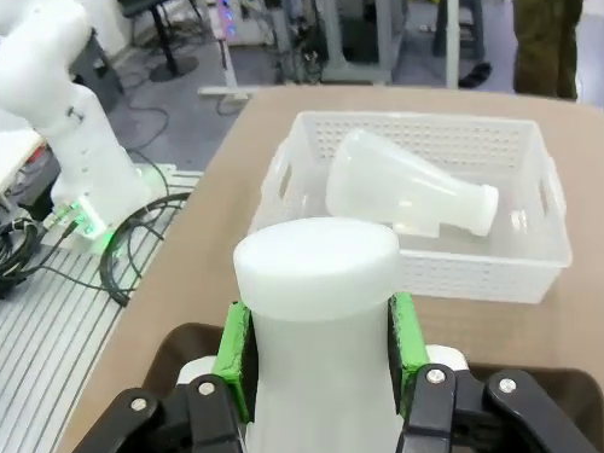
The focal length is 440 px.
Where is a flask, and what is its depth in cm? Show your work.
Location: (406, 197)
Edges: (330, 167), (496, 212)
Size in the image = √((496 − 330)² + (212 − 167)²) = 172 px
Physical size ≈ 16.8 cm
Depth = focal length × physical size / size in the image = 440 × 16.8 / 172 = 43.0 cm
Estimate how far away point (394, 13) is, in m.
2.300
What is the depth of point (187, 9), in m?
3.825
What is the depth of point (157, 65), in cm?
300.7
